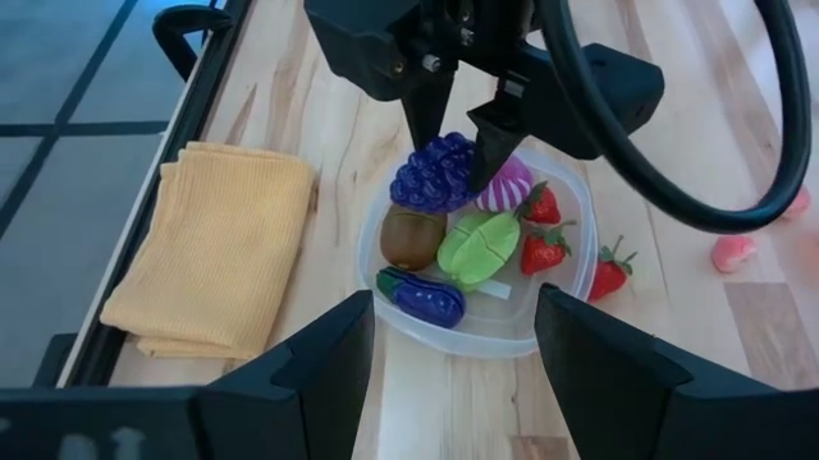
- How much more must the gripper move forward for its fingers to be level with the brown fruit seen at (x=413, y=230) in cm? A rough figure will do. Reply in plain English.
- Close to 20 centimetres.
- Measure how far the dark purple aubergine seen at (x=430, y=300) is from the gripper's fingertips. [cm] A rough figure will do. Reply in plain English.
- About 19 centimetres straight-line.
- Left of the end effector or right of it, where's the red strawberry seen at (x=612, y=272)? Reply in plain English.
- Easy: right.
